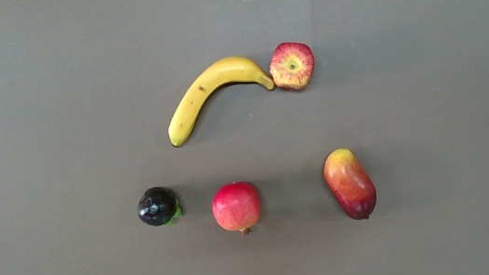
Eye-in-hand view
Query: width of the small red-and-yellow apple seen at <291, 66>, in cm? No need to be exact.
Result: 6 centimeters.
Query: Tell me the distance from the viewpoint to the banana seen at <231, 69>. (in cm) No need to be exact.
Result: 54 centimeters.
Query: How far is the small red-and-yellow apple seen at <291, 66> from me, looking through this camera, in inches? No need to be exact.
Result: 20 inches.
